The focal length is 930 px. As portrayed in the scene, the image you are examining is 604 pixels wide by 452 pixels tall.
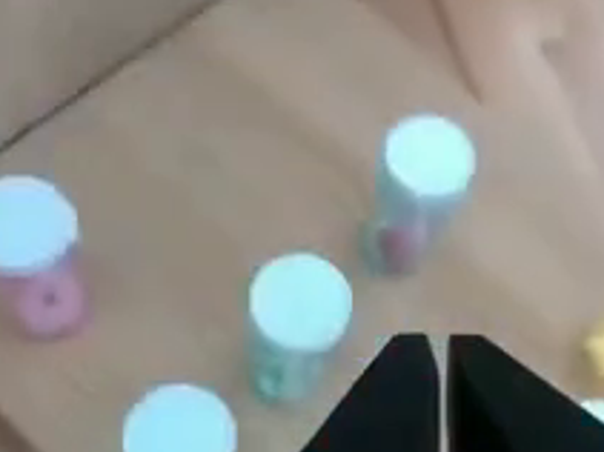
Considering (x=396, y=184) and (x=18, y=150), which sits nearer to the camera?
(x=396, y=184)

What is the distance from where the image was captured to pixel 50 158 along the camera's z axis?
1.039ft

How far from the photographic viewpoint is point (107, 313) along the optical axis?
0.966 ft

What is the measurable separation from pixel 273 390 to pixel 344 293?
57 mm

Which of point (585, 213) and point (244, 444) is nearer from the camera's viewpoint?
point (244, 444)

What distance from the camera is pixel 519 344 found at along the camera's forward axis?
0.992 ft

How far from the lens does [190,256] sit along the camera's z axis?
1.004 feet

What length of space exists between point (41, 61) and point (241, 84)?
10.0cm

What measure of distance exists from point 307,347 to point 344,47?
15.3 cm

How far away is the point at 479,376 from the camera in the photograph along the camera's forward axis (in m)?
0.09

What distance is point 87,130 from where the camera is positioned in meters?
0.32

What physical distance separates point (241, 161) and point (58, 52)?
11.5 centimetres

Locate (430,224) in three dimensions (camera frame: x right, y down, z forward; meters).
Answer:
(0.039, -0.001, 0.279)

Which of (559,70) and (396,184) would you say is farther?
(559,70)

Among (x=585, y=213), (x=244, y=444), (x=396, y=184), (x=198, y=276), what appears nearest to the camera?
(x=396, y=184)

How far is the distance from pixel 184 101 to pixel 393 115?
75 mm

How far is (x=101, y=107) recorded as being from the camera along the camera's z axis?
328 mm

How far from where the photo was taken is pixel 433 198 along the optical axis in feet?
0.84

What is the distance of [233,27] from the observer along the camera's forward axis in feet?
1.14

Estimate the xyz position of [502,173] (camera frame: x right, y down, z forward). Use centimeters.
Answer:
(7.3, -1.9, 33.1)

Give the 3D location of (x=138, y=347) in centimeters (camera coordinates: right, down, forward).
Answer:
(-5.0, 3.7, 29.1)

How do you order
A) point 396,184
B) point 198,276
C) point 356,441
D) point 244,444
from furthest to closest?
1. point 198,276
2. point 244,444
3. point 396,184
4. point 356,441

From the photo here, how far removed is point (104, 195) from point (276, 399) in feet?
0.29
